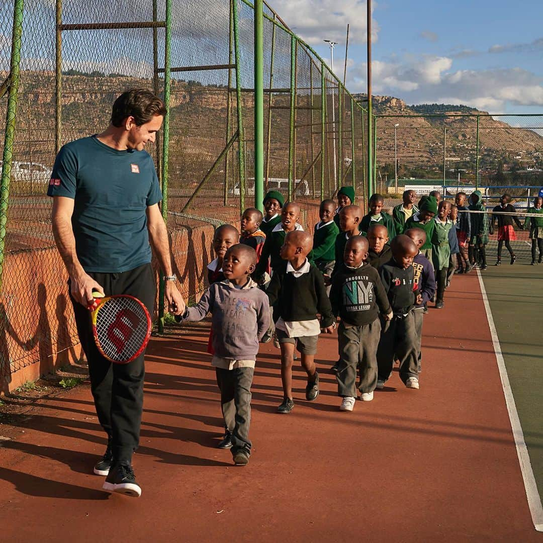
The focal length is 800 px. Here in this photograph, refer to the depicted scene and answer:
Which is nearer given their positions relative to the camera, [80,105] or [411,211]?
[80,105]

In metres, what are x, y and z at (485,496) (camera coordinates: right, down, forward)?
(1.30, 1.36, 4.82)

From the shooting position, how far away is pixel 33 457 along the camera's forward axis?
5348 mm

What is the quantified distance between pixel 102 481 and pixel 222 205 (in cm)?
786

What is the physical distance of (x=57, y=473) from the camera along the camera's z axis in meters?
5.07

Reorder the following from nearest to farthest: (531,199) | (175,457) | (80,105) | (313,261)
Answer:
(175,457) → (80,105) → (313,261) → (531,199)

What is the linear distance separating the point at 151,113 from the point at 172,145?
17.4 ft

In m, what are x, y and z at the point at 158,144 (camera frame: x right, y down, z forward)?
(-1.33, -1.50, 9.34)

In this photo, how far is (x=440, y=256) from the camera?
1273 cm

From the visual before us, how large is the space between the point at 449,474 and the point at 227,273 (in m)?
1.98

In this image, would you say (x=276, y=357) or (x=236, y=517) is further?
(x=276, y=357)

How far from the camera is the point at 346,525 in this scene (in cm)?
437

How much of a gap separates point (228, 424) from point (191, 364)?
273 cm

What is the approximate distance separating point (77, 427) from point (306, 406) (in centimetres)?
194

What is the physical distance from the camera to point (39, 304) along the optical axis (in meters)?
7.00

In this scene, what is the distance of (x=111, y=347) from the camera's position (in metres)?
4.68

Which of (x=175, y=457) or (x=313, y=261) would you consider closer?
(x=175, y=457)

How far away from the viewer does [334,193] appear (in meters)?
21.6

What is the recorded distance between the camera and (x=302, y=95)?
1719cm

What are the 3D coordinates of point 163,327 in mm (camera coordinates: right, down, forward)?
(-1299, 672, 9547)

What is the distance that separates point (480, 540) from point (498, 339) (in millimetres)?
6174

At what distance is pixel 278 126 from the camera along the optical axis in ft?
49.4

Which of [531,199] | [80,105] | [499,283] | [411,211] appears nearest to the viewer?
[80,105]
